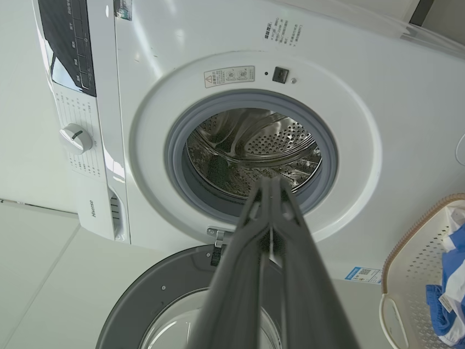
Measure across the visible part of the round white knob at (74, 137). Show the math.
True size ≈ 5.3 cm
Endpoints: (67, 126), (84, 152)
Size in pixels = √((84 − 67)² + (152 − 126)²) = 31 px
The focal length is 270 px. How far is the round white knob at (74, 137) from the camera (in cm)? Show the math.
Depth = focal length × true size ÷ size in pixels = 270 × 5.3 ÷ 31 = 46.2 cm
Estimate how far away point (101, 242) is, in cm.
137.3
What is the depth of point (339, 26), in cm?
36.1
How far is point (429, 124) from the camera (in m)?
0.454
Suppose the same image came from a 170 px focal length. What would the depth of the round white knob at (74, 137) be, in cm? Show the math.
Depth = focal length × true size ÷ size in pixels = 170 × 5.3 ÷ 31 = 29.1 cm
